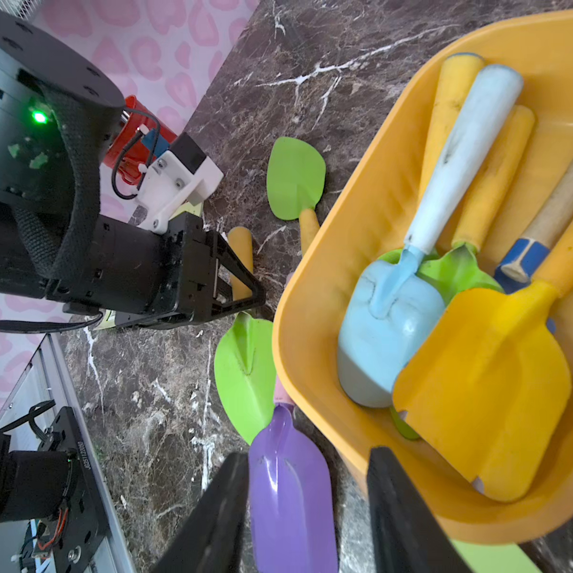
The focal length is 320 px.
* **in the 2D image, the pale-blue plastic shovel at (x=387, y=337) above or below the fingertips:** above
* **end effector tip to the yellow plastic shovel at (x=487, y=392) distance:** 4.3 inches
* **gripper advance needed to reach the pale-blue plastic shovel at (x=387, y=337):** 4.0 inches
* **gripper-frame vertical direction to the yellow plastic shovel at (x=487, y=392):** down
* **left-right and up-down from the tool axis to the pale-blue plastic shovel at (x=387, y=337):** 2.0 inches right / 1.0 inches down
